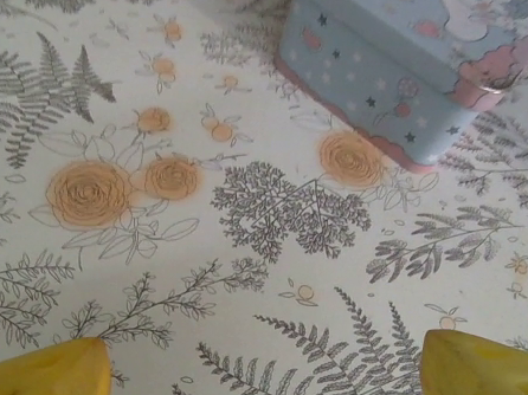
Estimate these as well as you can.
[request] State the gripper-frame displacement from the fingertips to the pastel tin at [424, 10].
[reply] right: 86 millimetres, up: 51 millimetres, forward: 190 millimetres
